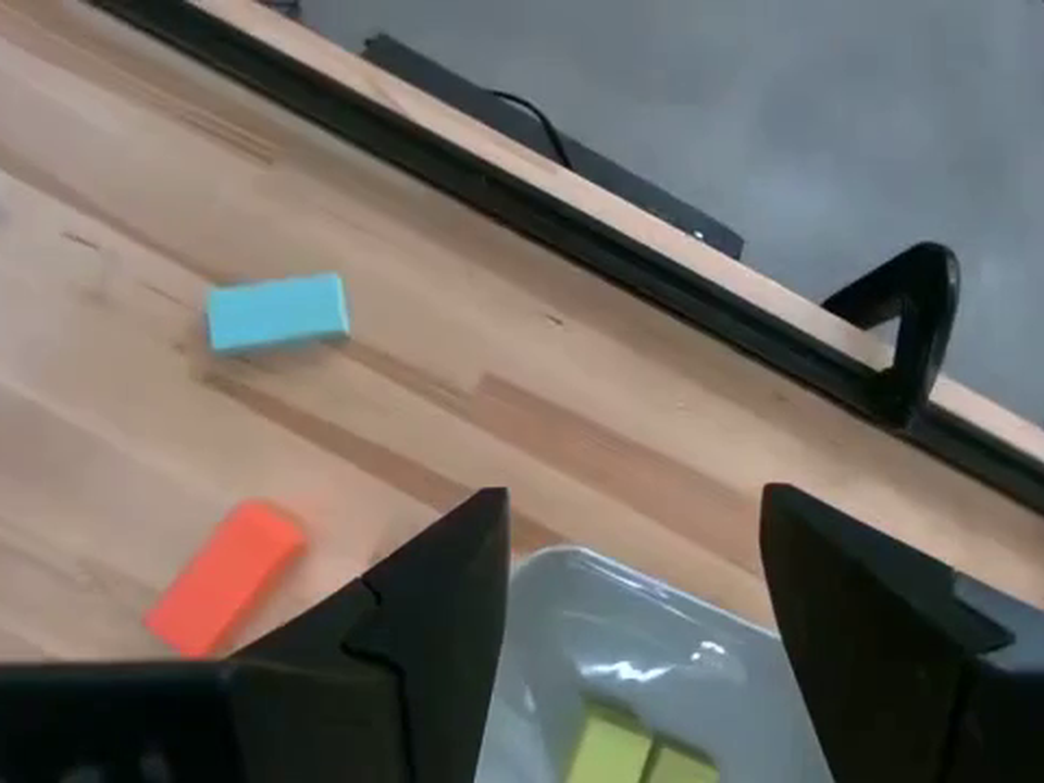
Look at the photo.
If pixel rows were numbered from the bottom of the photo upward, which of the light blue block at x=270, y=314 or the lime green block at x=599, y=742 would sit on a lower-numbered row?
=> the lime green block
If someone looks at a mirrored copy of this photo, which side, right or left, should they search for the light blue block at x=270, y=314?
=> right
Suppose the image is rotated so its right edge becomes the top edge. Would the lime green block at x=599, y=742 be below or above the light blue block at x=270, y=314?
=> above
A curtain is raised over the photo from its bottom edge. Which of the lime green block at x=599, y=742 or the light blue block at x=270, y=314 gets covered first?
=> the lime green block
